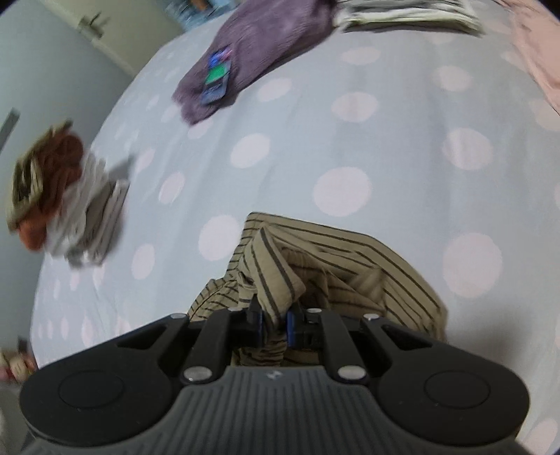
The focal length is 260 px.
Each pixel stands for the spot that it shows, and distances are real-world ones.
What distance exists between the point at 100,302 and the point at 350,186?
56.1 centimetres

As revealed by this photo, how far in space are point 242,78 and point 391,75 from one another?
31.0 centimetres

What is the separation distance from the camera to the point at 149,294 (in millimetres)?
403

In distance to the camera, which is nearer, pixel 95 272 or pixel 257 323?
pixel 257 323

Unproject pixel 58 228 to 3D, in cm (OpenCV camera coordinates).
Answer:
(-46.2, -0.6, 39.9)

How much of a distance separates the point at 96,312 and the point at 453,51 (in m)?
0.905

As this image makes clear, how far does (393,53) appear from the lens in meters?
0.354

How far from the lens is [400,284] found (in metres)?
0.209

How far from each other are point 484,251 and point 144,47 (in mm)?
2412

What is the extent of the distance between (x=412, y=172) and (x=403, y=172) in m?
0.012

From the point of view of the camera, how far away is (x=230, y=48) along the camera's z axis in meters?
0.471

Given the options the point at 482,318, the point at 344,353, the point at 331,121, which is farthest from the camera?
the point at 331,121

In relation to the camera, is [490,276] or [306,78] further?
[306,78]

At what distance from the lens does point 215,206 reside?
1.303 ft

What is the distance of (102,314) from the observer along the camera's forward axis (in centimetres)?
45.4

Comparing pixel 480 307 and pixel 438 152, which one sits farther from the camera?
pixel 438 152

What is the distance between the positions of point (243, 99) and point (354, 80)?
22.9cm

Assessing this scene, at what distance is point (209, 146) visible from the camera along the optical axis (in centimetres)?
46.4

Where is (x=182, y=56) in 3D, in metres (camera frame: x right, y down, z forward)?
(-0.376, -0.689, 0.805)

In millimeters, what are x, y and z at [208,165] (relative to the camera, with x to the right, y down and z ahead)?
(-126, -119, 444)

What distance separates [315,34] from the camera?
1.451 ft

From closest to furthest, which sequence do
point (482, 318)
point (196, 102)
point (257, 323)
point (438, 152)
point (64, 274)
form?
point (257, 323) < point (482, 318) < point (438, 152) < point (196, 102) < point (64, 274)

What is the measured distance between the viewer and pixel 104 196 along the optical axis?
515mm
